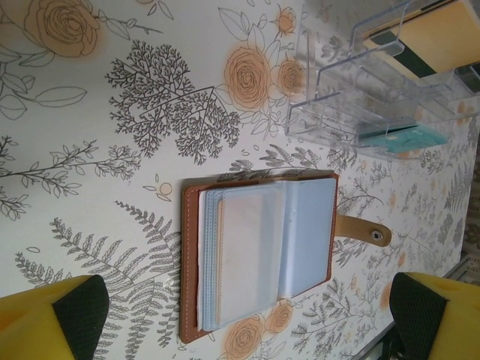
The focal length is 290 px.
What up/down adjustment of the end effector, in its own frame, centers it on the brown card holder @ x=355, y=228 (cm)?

down: 9.0

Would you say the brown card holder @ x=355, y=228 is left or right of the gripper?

right

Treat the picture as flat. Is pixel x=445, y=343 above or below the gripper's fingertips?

below

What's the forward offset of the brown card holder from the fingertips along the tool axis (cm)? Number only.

16.0

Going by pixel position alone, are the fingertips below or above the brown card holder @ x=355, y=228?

below

